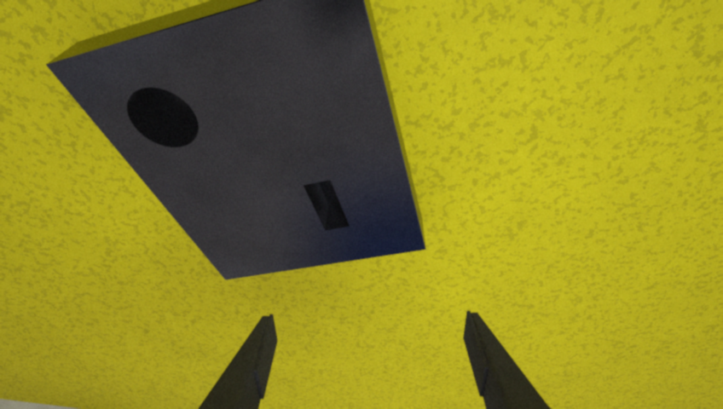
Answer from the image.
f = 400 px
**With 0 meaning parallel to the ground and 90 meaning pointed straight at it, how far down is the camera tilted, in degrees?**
47

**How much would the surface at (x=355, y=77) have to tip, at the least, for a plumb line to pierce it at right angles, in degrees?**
0

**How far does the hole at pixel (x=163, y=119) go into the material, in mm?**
25

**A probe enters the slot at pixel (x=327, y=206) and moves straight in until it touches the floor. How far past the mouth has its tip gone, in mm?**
26

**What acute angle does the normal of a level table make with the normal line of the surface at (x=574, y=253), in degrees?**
0

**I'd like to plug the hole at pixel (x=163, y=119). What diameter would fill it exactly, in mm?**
37

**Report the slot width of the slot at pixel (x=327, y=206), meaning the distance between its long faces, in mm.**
18

